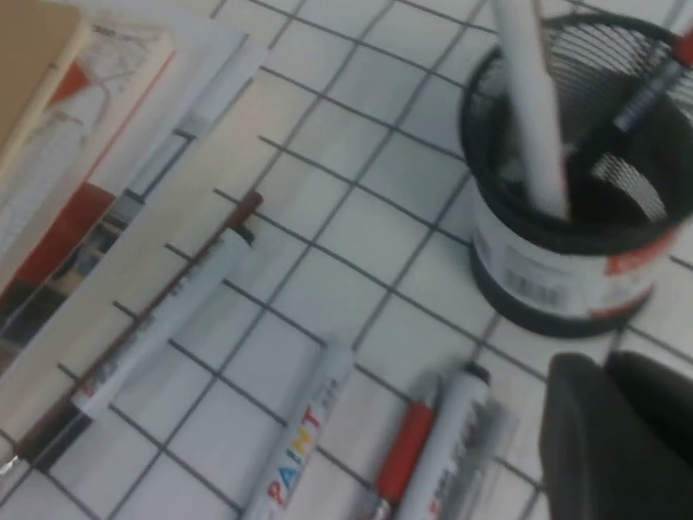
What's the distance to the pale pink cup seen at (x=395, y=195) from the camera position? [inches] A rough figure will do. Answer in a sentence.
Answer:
I'd need a view that shows the pale pink cup, and this one doesn't.
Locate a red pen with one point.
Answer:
(x=647, y=97)
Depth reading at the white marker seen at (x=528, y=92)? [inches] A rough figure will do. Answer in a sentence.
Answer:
In this image, the depth of the white marker seen at (x=528, y=92) is roughly 9 inches.
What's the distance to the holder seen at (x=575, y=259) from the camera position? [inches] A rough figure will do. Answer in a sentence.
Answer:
The camera is separated from the holder seen at (x=575, y=259) by 10 inches.
